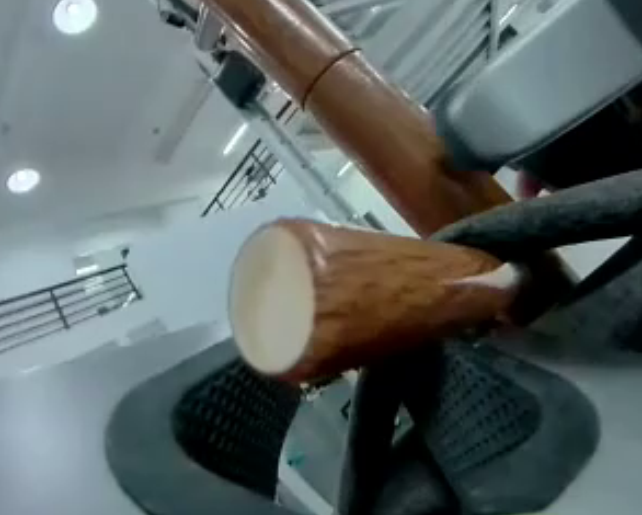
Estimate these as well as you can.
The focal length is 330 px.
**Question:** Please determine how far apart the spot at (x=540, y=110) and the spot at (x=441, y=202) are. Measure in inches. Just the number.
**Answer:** 1.5

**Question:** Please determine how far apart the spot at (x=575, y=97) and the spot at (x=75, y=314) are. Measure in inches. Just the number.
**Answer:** 247.0

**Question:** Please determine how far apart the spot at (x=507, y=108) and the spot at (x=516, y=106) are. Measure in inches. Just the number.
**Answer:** 0.1

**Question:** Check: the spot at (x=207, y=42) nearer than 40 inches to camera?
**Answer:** yes

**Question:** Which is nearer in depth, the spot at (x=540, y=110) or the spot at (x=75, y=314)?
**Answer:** spot at (x=540, y=110)

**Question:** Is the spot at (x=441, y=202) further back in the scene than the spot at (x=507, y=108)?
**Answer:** yes

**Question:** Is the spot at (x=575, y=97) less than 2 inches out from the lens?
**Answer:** no

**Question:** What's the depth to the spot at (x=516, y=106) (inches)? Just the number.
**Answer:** 2.7

